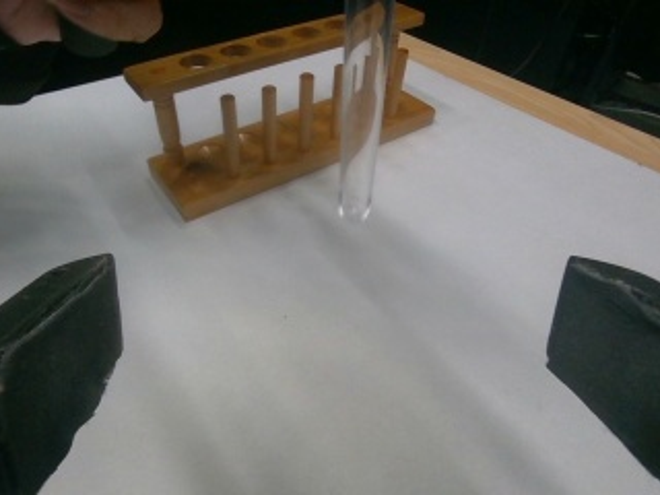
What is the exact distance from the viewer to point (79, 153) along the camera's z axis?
1.157 ft

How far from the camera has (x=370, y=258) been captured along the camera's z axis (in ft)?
0.94

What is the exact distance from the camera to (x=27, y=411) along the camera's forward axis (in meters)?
0.06

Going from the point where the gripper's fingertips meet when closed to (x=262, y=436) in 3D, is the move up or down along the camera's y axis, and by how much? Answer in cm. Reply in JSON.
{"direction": "down", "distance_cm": 8.0}

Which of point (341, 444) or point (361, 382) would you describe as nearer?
point (341, 444)

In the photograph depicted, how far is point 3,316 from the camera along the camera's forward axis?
0.06m

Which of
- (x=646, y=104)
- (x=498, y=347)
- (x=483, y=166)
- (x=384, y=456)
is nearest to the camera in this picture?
(x=384, y=456)

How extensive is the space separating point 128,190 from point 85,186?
0.115 feet

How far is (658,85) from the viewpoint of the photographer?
187.5 centimetres

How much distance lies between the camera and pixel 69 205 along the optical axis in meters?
0.31

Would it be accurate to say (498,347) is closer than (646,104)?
Yes

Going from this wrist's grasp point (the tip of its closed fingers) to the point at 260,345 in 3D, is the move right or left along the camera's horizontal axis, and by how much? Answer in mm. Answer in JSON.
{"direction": "left", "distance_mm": 35}

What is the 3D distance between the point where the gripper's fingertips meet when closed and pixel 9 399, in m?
0.07

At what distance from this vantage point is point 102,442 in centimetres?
19.3

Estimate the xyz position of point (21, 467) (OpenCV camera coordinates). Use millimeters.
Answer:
(-42, 30, 57)

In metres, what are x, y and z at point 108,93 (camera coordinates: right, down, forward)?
(-0.222, -0.154, 0.427)

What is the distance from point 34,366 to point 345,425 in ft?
0.56

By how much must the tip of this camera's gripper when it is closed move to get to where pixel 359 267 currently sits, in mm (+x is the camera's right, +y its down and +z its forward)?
(20, 6, 169)

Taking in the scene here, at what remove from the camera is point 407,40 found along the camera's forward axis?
0.61 meters

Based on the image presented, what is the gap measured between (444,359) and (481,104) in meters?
0.30

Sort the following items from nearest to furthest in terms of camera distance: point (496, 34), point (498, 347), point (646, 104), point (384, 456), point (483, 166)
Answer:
point (384, 456)
point (498, 347)
point (483, 166)
point (496, 34)
point (646, 104)

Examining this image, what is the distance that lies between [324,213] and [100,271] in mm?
243

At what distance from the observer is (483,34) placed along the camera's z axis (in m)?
1.43

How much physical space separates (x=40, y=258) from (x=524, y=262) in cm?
30.7

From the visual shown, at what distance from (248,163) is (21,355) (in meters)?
0.28

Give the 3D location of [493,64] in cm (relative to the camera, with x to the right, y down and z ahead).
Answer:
(51.4, -57.8, 146.6)

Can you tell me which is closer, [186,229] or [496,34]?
[186,229]
